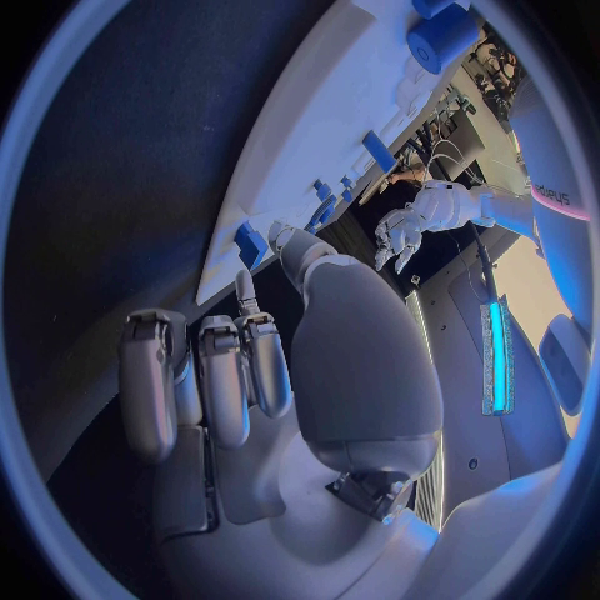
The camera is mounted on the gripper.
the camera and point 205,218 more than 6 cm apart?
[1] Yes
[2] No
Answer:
[1] Yes
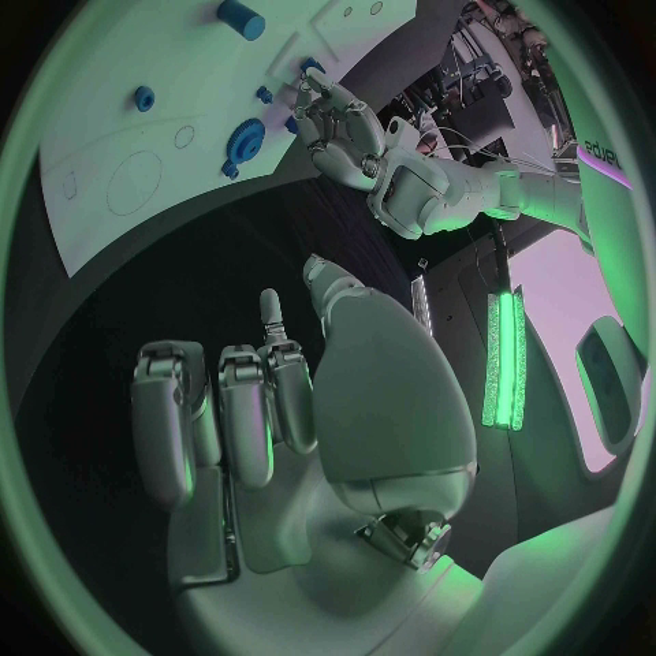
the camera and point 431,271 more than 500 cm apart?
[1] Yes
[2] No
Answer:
[2] No
